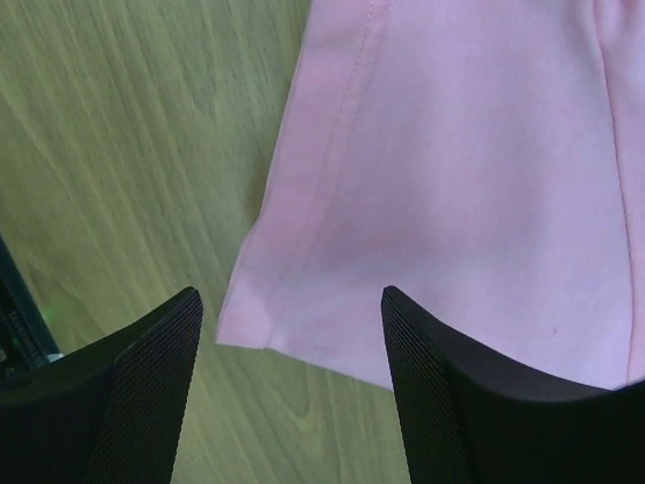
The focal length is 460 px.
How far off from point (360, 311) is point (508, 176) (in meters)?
0.079

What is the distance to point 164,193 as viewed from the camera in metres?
0.181

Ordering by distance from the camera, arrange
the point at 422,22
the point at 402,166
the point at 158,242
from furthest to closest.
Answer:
1. the point at 158,242
2. the point at 402,166
3. the point at 422,22

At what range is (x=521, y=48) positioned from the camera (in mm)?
146

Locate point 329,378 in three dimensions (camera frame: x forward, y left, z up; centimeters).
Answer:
(21.7, -0.3, -6.4)

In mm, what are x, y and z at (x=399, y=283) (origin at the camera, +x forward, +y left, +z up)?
(189, -31, -17)

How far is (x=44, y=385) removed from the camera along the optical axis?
0.239 feet

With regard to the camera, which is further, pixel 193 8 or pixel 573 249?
pixel 573 249

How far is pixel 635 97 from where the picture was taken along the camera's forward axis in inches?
5.88

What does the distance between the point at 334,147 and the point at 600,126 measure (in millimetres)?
89

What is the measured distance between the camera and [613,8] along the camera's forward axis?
0.455 ft

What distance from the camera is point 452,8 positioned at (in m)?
0.142

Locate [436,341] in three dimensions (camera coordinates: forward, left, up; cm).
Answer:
(9.8, -2.4, -2.1)

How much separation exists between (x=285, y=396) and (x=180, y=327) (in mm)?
114

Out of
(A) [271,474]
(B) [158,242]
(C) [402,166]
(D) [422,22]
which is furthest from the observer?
(A) [271,474]

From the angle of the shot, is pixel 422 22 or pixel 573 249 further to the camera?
pixel 573 249

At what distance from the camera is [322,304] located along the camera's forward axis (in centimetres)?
19.6

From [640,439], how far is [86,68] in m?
0.185

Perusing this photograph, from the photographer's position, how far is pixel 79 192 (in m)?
0.186

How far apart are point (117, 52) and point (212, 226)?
72 mm

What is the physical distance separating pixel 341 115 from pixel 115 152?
89mm

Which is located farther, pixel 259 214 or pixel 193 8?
pixel 259 214

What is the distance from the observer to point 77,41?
6.23 inches
